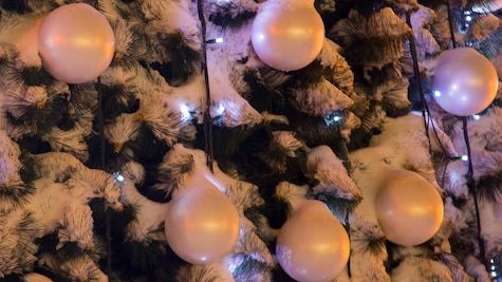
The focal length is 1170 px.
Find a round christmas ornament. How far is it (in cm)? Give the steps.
Pixel: (202, 222)
Edge pixels: (201, 264), (202, 172)
Size in the image = √((202 - 201)² + (264 - 172)²) = 92 px
Actual size ≈ 17.0 cm
Depth = focal length × actual size / size in the image = 1170 × 17.0 / 92 = 216.2 cm
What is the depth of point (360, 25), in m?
2.555
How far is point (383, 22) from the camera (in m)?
2.513
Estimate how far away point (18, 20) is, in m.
2.199
